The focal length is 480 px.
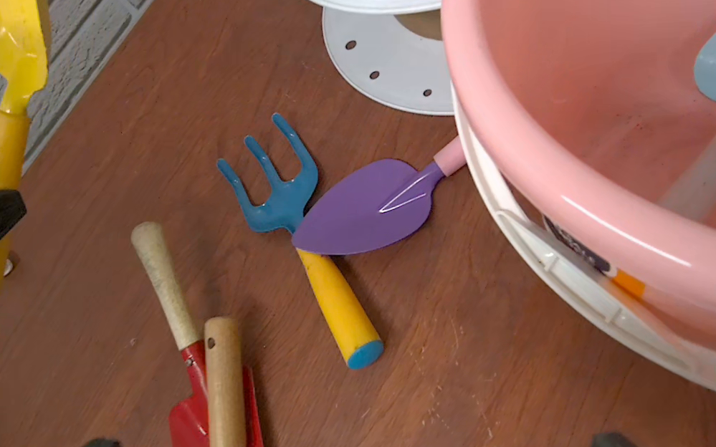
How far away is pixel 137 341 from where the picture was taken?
0.395m

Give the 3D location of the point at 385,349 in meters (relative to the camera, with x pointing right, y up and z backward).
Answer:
(0.017, -0.073, -0.313)

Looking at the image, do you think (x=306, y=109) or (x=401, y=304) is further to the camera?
(x=306, y=109)

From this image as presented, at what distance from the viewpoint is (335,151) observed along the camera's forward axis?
0.391m

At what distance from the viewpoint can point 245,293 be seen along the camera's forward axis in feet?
1.220

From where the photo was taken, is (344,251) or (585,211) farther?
(344,251)

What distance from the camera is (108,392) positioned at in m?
0.386

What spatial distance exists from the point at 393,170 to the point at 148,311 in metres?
0.230

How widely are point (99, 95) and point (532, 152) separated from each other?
0.581 metres

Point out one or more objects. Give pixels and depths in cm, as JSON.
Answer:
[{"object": "purple trowel", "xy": [362, 210], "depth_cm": 35.2}, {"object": "wooden handle", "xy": [226, 388], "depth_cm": 32.2}, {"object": "yellow handle", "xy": [340, 308], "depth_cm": 31.3}, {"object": "red-bladed spade", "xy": [186, 430], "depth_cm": 33.4}]

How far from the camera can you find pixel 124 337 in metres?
0.403

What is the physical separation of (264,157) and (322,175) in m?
0.060

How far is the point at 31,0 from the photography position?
0.253 metres

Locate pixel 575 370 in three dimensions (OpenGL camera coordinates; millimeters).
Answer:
(117, -73, -265)

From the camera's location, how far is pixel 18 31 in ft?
0.836

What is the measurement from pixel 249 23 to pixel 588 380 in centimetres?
44.6

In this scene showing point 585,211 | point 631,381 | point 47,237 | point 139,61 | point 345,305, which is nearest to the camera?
point 585,211

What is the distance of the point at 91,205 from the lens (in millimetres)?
491
